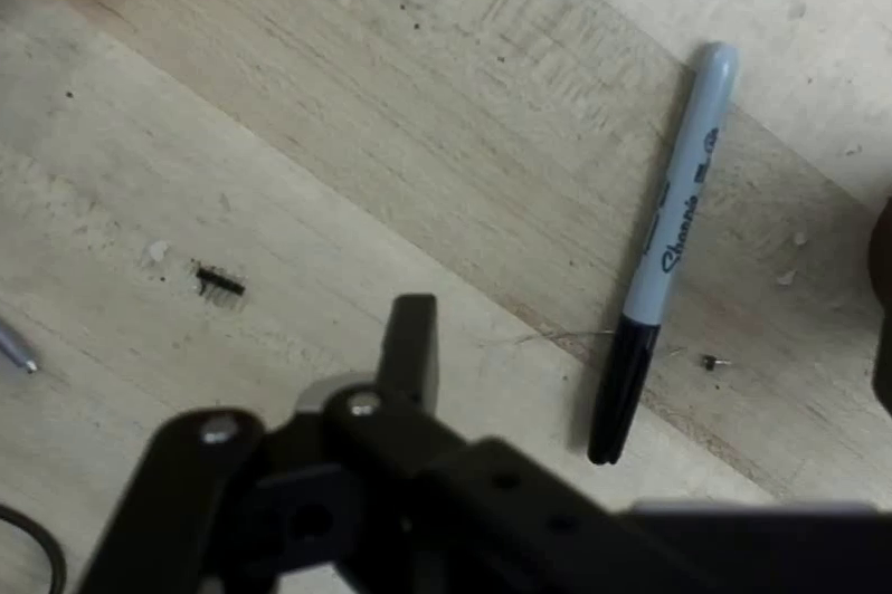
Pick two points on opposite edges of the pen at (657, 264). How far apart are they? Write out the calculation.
True size ≈ 13.6 cm
Edges: (598, 463), (723, 44)
Size in pixels = √((723 − 598)² + (463 − 44)²) = 437 px
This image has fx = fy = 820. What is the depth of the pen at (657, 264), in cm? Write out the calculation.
Distance = focal length × true size ÷ size in pixels = 820 × 13.6 ÷ 437 = 25.5 cm
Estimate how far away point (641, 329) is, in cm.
25.1
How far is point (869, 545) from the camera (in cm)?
9.1
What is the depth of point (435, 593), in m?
0.098
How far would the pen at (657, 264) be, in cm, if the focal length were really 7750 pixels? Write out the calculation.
Distance = focal length × true size ÷ size in pixels = 7750 × 13.6 ÷ 437 = 241.2 cm
